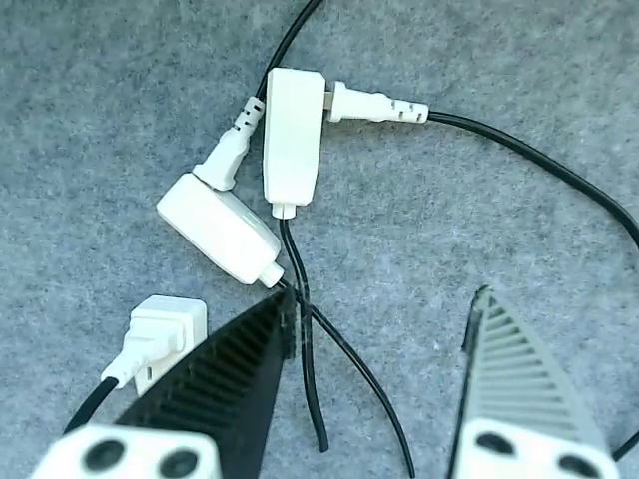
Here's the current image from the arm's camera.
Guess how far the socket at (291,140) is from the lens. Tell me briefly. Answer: The camera is 0.161 meters from the socket at (291,140).
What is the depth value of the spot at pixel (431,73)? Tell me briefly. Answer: The spot at pixel (431,73) sits about 0.178 meters away.
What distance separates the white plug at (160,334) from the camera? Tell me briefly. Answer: Estimated at 0.189 meters.
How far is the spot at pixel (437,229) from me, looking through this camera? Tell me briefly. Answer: It's roughly 0.193 meters from the lens.
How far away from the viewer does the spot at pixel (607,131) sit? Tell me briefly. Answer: About 0.177 meters.
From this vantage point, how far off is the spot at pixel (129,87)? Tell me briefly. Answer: The camera is 0.189 meters from the spot at pixel (129,87).
